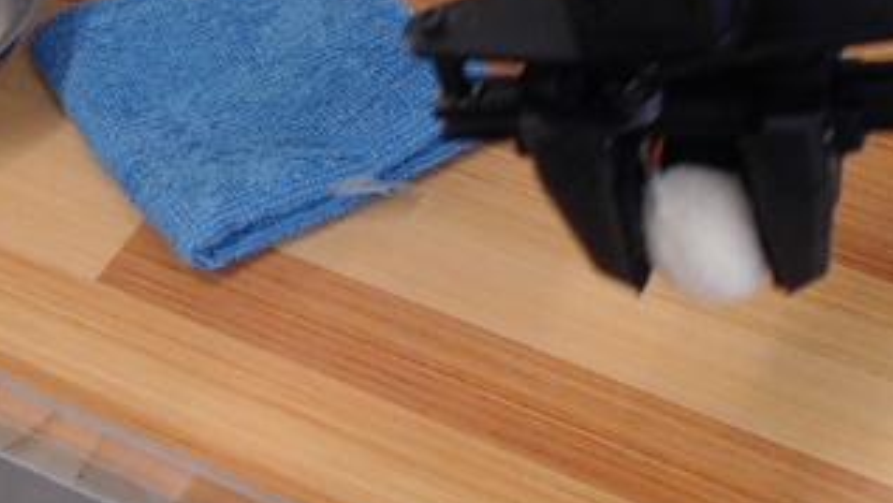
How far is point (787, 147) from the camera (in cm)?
31.4
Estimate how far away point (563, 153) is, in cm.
33.1
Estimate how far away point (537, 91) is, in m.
0.333
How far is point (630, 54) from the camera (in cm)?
31.1
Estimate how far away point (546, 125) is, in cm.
32.8
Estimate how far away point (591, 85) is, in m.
0.335
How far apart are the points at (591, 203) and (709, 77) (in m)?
0.035
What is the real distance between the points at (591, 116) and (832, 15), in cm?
5.1
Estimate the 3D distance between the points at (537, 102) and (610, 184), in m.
0.023
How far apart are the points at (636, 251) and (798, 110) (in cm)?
5.7
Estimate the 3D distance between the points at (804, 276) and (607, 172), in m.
0.046
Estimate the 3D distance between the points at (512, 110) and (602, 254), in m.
0.038
